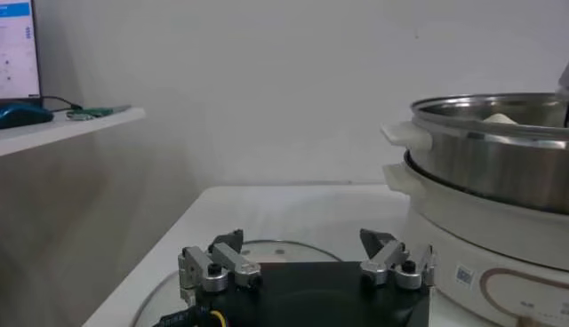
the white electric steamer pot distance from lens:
27.6 cm
